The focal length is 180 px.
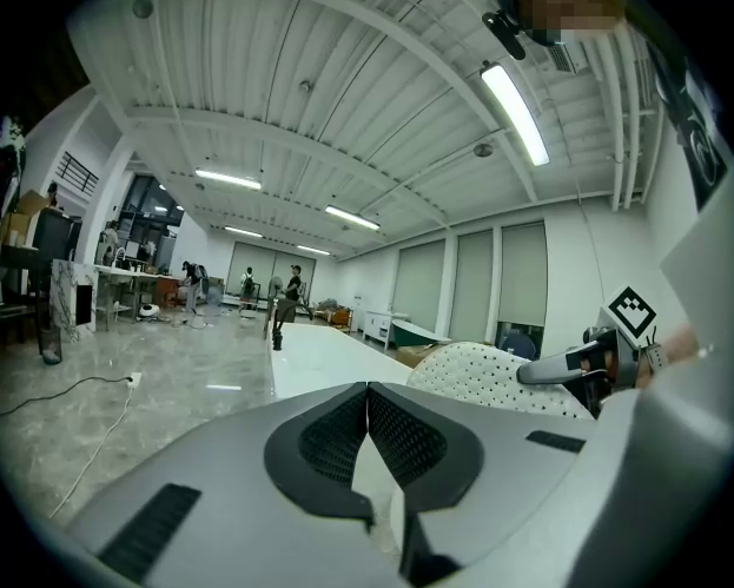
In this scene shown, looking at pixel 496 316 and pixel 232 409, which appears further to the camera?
pixel 496 316

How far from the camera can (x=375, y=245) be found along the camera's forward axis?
17.377 feet

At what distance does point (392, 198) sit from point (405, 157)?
1.011 meters

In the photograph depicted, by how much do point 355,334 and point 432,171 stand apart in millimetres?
4379

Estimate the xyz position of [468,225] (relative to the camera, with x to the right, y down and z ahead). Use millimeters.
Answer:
(2008, -1355, 3139)

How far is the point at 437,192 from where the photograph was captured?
106.14 inches

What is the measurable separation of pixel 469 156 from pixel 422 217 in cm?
178.6

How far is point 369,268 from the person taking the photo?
5650mm

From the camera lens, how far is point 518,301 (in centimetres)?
235.9

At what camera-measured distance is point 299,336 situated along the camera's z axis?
1.389 meters

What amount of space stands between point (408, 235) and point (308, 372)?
4131mm

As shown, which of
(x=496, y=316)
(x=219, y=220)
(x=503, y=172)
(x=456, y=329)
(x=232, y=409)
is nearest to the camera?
(x=232, y=409)

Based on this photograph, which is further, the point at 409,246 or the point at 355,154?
the point at 409,246

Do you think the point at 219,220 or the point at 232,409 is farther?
the point at 219,220

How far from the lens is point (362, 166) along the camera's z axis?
7.476 feet

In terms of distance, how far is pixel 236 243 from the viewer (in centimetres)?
460.0

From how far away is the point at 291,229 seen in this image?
198.07 inches

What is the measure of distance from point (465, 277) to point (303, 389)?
11.523 ft

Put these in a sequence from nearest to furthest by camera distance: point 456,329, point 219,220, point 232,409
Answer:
1. point 232,409
2. point 456,329
3. point 219,220

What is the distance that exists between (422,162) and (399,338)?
2.904m

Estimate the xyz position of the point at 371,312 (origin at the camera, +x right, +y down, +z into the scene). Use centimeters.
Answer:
(11.9, 47.9, 448.4)

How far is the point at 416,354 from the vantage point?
74.83 inches

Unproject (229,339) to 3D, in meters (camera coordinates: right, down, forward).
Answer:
(-2.183, 0.732, 2.362)
